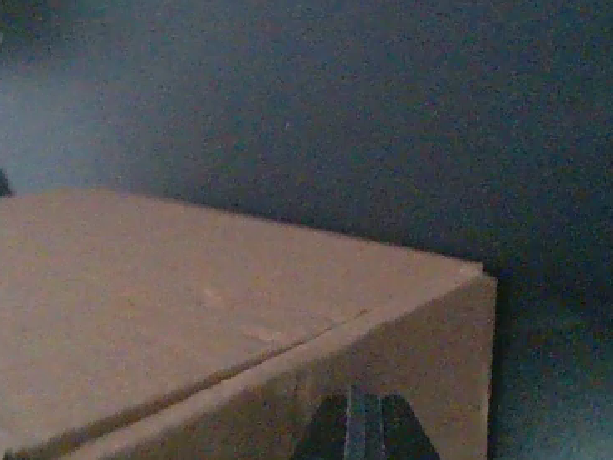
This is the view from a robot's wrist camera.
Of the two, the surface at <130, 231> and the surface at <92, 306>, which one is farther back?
The surface at <130, 231>
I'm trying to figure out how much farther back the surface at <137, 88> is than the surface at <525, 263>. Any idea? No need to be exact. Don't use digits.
Thirteen centimetres
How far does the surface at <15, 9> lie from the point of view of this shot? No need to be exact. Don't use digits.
Thirty-eight centimetres
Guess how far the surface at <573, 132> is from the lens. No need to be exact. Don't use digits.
Eleven centimetres
